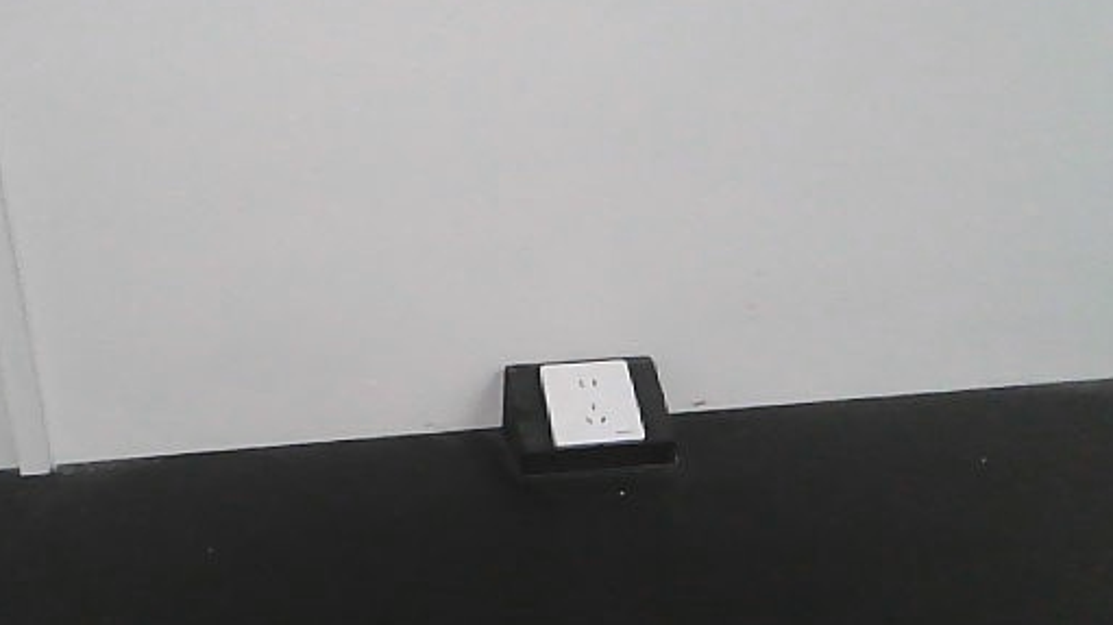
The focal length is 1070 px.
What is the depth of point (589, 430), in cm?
97.4
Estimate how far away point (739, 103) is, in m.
0.957
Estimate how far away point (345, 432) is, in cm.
103.3
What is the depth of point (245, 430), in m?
1.010
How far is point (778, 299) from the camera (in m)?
1.045
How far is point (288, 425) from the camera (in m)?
1.016
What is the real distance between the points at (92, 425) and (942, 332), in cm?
84.7
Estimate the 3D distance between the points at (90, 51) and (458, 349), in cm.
41.1
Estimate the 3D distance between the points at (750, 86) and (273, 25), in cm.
41.9
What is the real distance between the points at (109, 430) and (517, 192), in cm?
43.4
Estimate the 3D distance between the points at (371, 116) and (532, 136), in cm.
14.2
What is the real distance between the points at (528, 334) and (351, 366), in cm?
17.0
